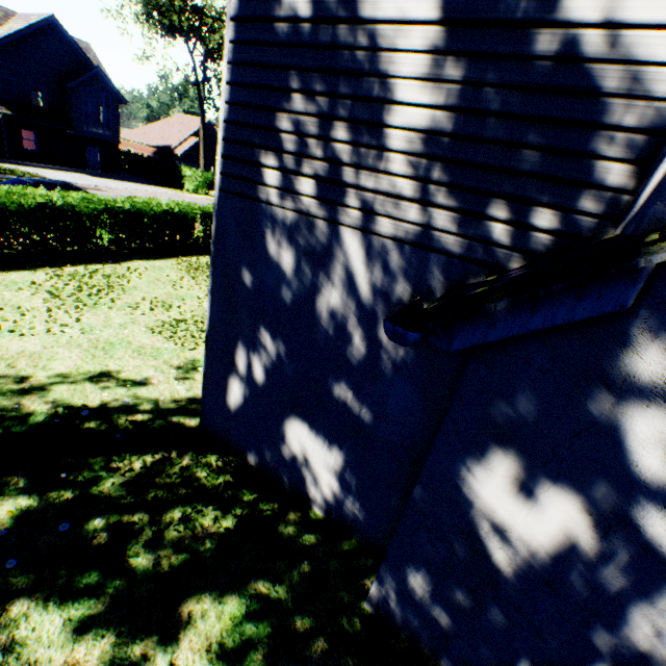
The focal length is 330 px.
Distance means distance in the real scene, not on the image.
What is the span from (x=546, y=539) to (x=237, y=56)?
485 centimetres

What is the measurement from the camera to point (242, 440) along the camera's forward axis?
4691 mm

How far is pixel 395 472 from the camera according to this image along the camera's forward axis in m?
3.56

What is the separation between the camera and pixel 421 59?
97.7 inches

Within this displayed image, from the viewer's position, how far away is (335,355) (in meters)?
3.55

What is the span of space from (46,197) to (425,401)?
12.2 m

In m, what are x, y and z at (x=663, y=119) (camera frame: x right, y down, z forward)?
(1.96, -1.27, 1.97)

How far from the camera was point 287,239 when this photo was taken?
3467 mm

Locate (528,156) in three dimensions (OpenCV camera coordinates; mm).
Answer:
(1362, -1231, 2324)

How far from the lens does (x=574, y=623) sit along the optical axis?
2.41 metres

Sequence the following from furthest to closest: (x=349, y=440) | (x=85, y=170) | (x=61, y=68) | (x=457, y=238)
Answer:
(x=85, y=170) → (x=61, y=68) → (x=349, y=440) → (x=457, y=238)

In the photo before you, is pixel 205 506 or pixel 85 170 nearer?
pixel 205 506

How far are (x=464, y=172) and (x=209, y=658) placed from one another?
4515 mm

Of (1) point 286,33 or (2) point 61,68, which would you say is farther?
(2) point 61,68

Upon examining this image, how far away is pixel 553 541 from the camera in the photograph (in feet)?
7.64

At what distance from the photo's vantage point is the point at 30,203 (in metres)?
9.47

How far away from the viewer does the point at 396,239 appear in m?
2.92

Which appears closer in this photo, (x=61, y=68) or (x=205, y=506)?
(x=205, y=506)

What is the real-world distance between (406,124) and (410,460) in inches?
121

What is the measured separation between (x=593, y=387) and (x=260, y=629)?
3.48 meters

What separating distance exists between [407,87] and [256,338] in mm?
2882

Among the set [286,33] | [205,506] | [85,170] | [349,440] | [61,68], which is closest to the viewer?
[286,33]

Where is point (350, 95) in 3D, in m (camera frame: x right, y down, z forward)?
(0.14, -2.00, 2.79)
